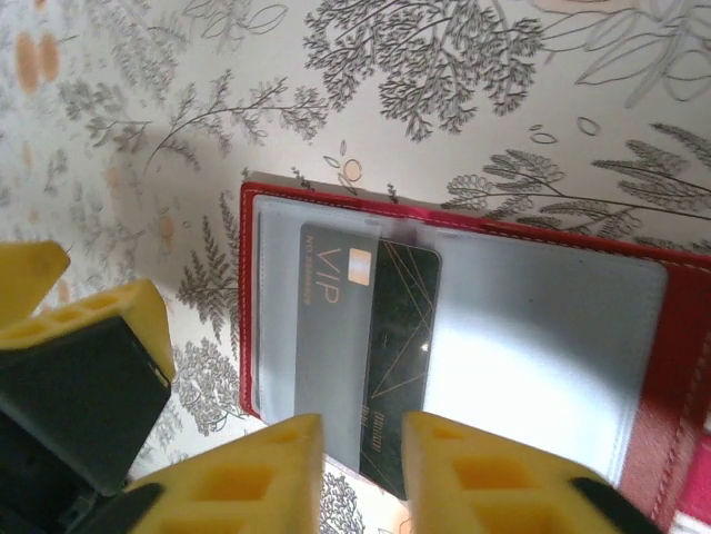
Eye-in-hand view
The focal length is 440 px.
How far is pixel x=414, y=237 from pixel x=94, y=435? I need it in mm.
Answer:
115
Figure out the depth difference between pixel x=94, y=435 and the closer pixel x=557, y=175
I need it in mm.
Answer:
22
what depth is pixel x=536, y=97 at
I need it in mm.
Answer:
109
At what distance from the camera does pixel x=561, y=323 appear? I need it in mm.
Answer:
109
